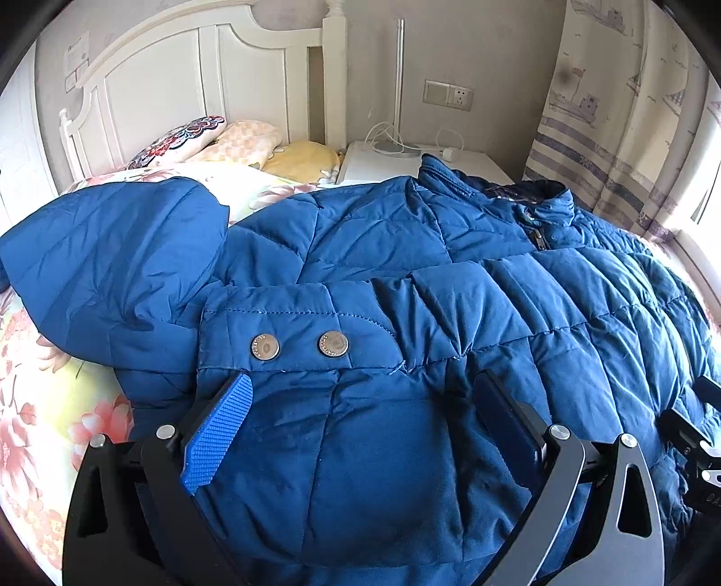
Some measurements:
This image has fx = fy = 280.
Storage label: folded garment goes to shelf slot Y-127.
Q: Tell me how far it is between the white nightstand located at (473, 162) and the pillows located at (208, 137). Measure in inches.
A: 32.3
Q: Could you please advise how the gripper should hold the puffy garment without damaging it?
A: Pinch the fabric gently, avoiding the zip.
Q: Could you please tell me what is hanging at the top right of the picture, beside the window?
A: It is a light-coloured curtain with stripes and printed sailing boats.
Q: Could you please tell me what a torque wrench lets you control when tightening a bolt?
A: The amount of turning force applied.
Q: depth from camera for the spot at (223, 423)
Measure in inches.
A: 3.2
Q: Please tell me the depth of the white nightstand located at (473, 162) as seen from the camera. Measure in inches.
A: 30.5
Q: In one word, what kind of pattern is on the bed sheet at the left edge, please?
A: Floral
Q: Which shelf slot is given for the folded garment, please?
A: The folded garment goes to shelf slot Y-127.
Q: is the camera less than 7.7 inches away from the spot at (557, 394)
(Y/N)
A: Y.
